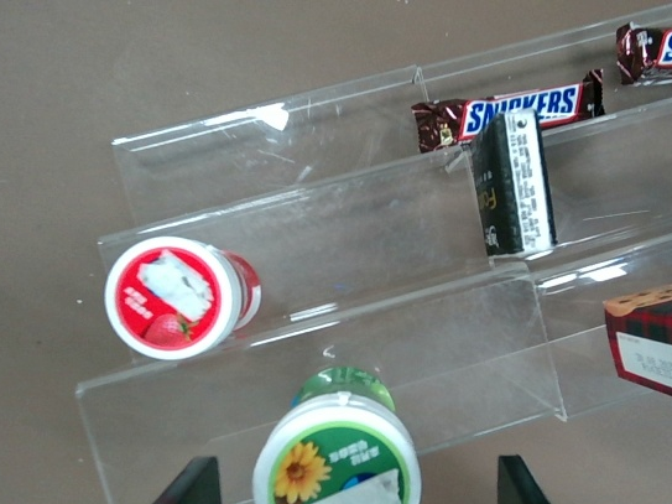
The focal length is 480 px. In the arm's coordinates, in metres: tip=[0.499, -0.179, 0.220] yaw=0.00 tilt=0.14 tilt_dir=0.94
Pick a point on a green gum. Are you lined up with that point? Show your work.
Green gum: at (336, 477)
Going straight down, the gripper lands at: (360, 461)
Error right in the picture ≈ -0.008 m
Error up in the picture ≈ -0.004 m
Picture right, in the arm's axes = (cos(yaw), sin(yaw)) = (cos(0.00), sin(0.00)) = (1.000, 0.000)
Picture up, in the arm's axes = (-sin(yaw), cos(yaw)) = (0.000, 1.000)
Move = error right × picture right + error up × picture up = -0.008 × (1.000, 0.000) + (-0.004) × (0.000, 1.000) = (-0.008, -0.004) m
Target = tip + move = (0.499, -0.179) + (-0.008, -0.004) = (0.491, -0.183) m
Length of the move = √((-0.008)² + (-0.004)²) = 0.009 m
Lined up (within 0.02 m)? 0.009 < 0.02, so yes
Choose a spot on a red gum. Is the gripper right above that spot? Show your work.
Red gum: at (177, 299)
Going straight down, the gripper lands at: (360, 461)
Error right in the picture ≈ -0.078 m
Error up in the picture ≈ 0.054 m
Picture right, in the arm's axes = (cos(yaw), sin(yaw)) = (cos(0.00), sin(0.00)) = (1.000, 0.000)
Picture up, in the arm's axes = (-sin(yaw), cos(yaw)) = (0.000, 1.000)
Move = error right × picture right + error up × picture up = -0.078 × (1.000, 0.000) + 0.054 × (0.000, 1.000) = (-0.078, 0.054) m
Target = tip + move = (0.499, -0.179) + (-0.078, 0.054) = (0.421, -0.125) m
Length of the move = √((-0.078)² + 0.054²) = 0.095 m
Lined up (within 0.02 m)? 0.095 ≥ 0.02, so no
